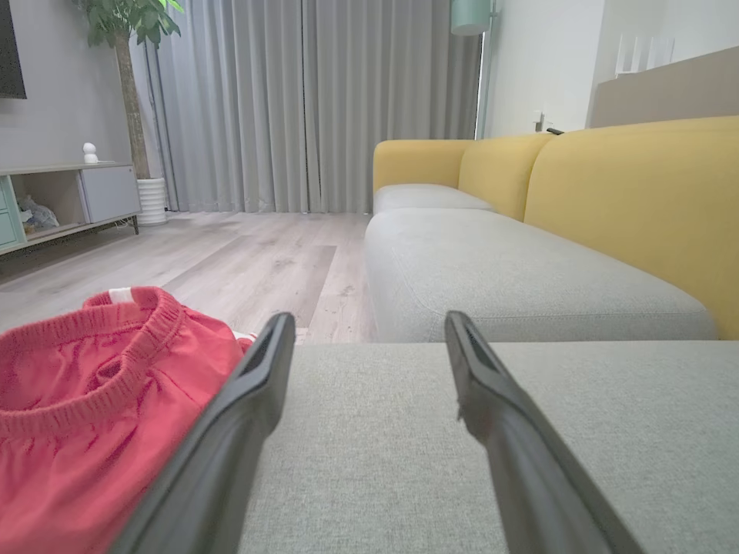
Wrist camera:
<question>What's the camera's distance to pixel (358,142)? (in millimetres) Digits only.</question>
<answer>3594</answer>
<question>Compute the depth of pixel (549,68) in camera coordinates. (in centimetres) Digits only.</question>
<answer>211.1</answer>
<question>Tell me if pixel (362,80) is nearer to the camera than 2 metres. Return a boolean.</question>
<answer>False</answer>
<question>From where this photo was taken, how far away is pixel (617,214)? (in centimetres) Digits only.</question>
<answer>101.6</answer>
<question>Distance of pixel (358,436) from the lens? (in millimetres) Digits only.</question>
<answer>275</answer>
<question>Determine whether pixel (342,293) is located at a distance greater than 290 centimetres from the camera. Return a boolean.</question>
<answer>False</answer>
